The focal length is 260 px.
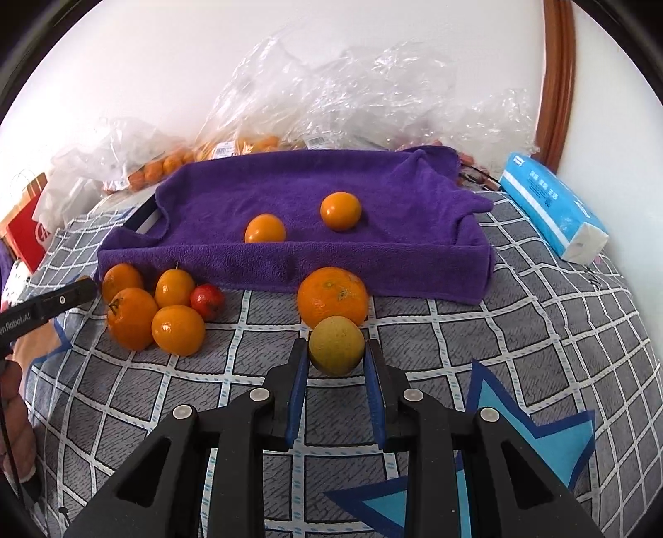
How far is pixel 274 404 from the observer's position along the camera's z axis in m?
0.07

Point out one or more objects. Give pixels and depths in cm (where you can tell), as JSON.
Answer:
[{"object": "purple towel", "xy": [290, 265], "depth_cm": 15.8}, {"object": "red box", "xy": [25, 232]}, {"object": "checked grey cloth", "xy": [539, 331], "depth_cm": 13.1}, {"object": "blue tissue pack", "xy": [551, 207]}, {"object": "big orange", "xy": [332, 296], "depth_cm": 13.6}, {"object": "small red fruit", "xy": [207, 300], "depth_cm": 14.7}]

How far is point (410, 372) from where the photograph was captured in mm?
131

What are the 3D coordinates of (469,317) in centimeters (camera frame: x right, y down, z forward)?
(9.1, 2.4, 15.6)

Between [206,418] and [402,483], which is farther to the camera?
[402,483]

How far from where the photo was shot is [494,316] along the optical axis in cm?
15.4

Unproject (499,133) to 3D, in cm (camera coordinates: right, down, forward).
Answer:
(27.9, -25.5, 31.7)

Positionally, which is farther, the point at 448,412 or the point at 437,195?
the point at 437,195

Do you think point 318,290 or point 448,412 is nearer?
point 448,412

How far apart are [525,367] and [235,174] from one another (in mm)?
363

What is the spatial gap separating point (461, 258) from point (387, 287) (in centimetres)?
5.3

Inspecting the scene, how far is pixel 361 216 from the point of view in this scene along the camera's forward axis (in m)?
0.22

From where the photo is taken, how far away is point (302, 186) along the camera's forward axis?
28.2 cm

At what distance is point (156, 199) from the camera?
22.8 centimetres

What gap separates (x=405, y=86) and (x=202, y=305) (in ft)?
1.07

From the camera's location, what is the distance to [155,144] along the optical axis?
31.9cm

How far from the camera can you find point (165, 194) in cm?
24.5

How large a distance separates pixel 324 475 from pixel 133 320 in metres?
0.14
